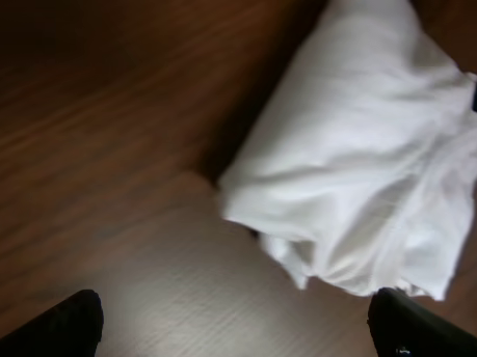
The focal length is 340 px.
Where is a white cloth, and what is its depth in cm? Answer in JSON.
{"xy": [349, 177], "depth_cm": 21.7}
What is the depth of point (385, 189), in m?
0.236
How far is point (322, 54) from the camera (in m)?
0.212
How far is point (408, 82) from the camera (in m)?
0.226
